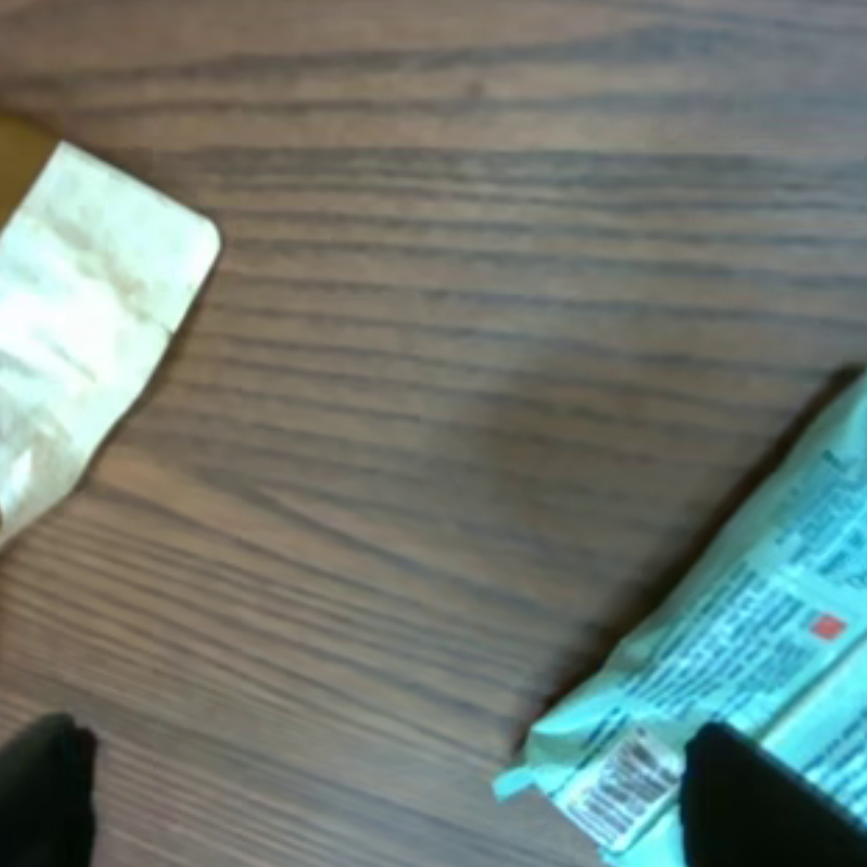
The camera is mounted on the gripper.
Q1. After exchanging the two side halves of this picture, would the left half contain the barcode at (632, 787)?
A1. yes

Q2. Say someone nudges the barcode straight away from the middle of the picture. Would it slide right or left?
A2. right

